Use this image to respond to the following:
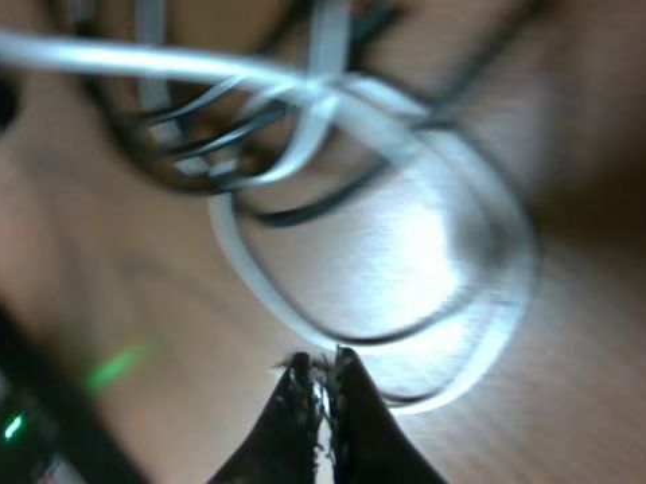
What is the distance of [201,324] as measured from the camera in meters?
0.194

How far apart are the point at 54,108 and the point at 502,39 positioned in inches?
7.90

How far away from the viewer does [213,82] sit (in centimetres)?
14.3

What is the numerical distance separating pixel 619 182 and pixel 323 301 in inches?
3.54

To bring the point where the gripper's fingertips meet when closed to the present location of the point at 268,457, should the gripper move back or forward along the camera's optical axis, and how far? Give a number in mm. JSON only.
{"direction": "back", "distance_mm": 35}

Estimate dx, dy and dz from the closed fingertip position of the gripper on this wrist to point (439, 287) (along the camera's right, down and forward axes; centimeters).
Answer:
(3.5, -2.2, 2.7)

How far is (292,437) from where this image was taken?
68 millimetres

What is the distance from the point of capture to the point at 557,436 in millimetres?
118

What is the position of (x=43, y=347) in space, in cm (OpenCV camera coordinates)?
(-21.0, 8.0, 32.2)

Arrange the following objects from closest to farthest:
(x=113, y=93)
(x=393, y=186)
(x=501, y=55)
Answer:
(x=501, y=55) < (x=393, y=186) < (x=113, y=93)

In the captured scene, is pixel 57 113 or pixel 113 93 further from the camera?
pixel 57 113

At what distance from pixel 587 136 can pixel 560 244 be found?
2.5 cm

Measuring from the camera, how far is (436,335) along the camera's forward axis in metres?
0.128

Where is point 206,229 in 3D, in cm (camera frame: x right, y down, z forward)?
(-4.6, -0.5, 17.0)

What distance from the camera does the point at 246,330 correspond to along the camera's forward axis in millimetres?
177

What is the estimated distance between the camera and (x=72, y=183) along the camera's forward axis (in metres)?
0.217

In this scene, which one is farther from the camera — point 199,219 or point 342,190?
point 199,219

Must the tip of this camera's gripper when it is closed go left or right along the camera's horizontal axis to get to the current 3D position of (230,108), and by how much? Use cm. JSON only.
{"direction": "left", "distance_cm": 2.8}

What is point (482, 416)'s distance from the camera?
12.8 centimetres

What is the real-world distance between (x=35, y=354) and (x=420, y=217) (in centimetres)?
34.3

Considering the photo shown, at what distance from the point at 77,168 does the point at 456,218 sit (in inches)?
7.30

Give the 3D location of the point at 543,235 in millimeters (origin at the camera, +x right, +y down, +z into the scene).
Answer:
(52, -1, 103)

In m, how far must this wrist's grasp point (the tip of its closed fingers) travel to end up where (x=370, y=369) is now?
0.055

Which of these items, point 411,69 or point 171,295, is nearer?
point 411,69

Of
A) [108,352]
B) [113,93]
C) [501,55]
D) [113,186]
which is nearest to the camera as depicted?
[501,55]

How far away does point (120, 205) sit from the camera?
199 millimetres
